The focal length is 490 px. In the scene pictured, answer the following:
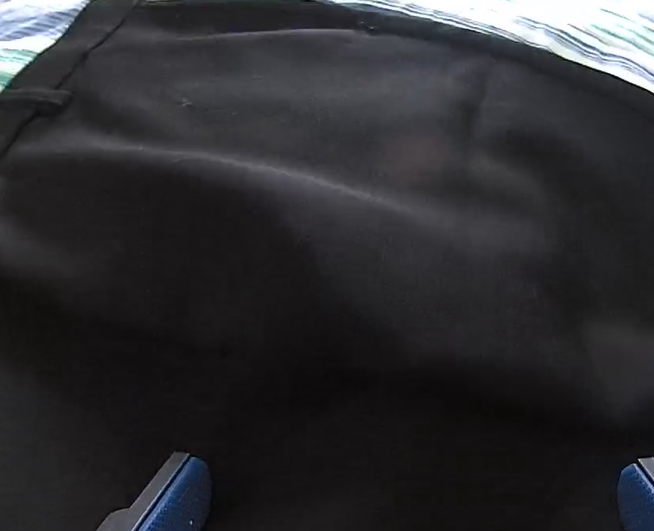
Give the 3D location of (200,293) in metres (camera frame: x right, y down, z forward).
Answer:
(-0.032, 0.006, 0.119)

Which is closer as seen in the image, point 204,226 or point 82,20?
point 204,226

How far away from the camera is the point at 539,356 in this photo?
11.1 centimetres

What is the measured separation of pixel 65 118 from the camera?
17.0cm

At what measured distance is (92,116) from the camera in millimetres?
168

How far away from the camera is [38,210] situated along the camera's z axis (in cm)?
13.5

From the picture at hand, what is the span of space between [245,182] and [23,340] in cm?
7.7

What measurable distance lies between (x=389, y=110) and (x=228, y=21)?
0.362ft

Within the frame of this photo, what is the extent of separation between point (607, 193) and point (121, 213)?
0.165 m

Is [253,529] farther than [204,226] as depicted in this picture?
No

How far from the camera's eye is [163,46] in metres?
0.207

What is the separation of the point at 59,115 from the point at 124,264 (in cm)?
9.8

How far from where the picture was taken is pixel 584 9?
277 mm

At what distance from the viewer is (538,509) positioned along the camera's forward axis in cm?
9.8

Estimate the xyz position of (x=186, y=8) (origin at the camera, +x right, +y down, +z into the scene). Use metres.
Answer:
(-0.081, -0.139, 0.233)

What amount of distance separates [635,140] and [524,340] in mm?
133

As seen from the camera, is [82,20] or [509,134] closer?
[509,134]

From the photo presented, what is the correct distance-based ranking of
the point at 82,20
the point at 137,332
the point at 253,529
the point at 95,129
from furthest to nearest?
the point at 82,20
the point at 95,129
the point at 137,332
the point at 253,529

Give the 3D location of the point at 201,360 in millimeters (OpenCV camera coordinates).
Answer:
(-31, 23, 117)

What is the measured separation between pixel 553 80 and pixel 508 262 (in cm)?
12.8

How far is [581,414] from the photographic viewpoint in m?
0.108

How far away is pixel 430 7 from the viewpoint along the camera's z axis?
24.7cm

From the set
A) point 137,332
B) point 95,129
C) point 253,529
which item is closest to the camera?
point 253,529
